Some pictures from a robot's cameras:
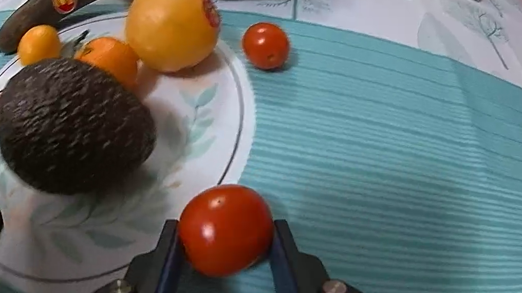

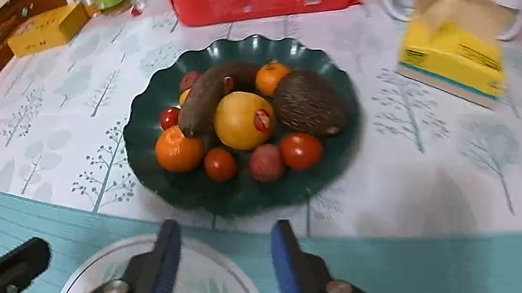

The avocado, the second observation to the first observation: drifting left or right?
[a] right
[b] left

[b]

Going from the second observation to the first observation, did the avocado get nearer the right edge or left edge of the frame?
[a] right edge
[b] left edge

[b]

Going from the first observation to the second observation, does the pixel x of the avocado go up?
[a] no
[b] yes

[b]

